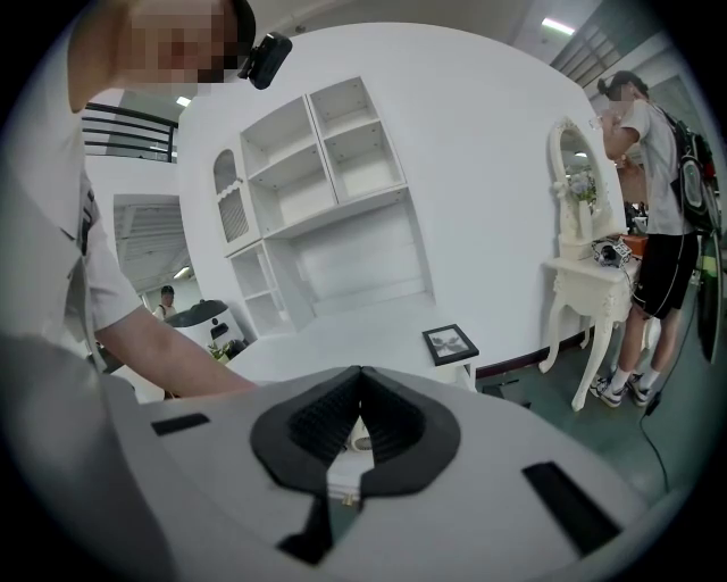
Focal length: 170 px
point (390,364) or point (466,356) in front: point (466,356)
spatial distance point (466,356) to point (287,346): 697 mm
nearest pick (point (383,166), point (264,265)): point (383,166)
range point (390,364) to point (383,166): 919 mm
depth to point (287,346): 717 mm
